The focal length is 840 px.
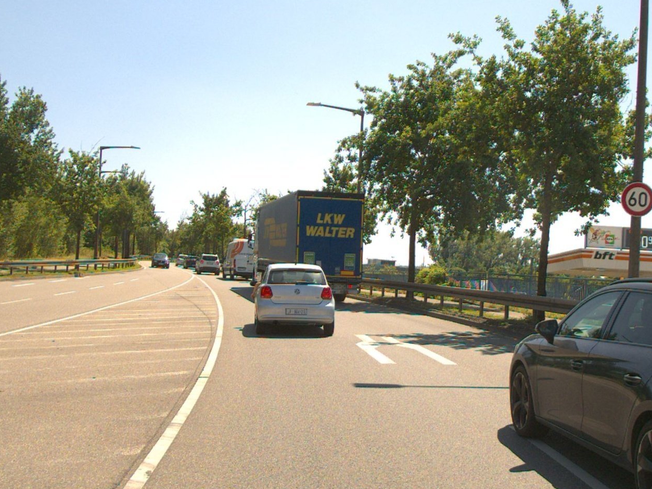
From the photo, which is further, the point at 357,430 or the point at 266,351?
the point at 266,351

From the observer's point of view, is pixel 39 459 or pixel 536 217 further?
pixel 536 217

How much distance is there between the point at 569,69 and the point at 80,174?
132 feet

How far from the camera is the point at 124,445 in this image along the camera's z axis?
271 inches

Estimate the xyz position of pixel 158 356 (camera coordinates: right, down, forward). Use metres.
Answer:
(-2.64, 1.67, 13.22)

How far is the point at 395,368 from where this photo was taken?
12436mm

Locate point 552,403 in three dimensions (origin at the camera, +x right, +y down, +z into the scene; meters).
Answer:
(1.90, 1.28, 7.01)

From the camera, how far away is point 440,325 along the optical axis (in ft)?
71.5

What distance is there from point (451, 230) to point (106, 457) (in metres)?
24.3

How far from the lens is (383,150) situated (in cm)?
3246

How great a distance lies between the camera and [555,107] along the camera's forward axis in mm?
20305

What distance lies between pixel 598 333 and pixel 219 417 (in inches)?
146

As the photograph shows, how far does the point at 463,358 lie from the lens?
46.0ft

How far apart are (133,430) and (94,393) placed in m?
2.26

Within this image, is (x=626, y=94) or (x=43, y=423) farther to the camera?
(x=626, y=94)

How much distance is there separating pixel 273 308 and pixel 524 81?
26.3ft

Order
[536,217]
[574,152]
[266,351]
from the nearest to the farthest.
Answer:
1. [266,351]
2. [574,152]
3. [536,217]

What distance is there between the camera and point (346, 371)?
39.4ft

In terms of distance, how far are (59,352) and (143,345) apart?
6.12ft

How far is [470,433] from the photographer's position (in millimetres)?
7668

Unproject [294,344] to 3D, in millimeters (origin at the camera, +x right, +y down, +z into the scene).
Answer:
(-585, 1782, 15734)

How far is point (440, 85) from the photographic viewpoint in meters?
31.0

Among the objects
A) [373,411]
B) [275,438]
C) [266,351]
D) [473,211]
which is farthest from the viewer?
[473,211]
